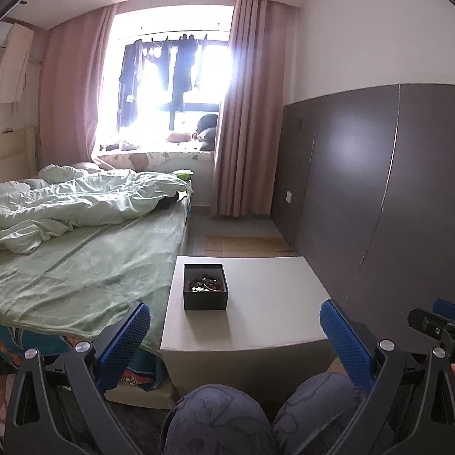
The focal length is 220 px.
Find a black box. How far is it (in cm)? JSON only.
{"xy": [215, 299], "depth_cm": 49.0}
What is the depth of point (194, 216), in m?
2.160
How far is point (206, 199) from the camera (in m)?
2.137
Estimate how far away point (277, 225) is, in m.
2.084
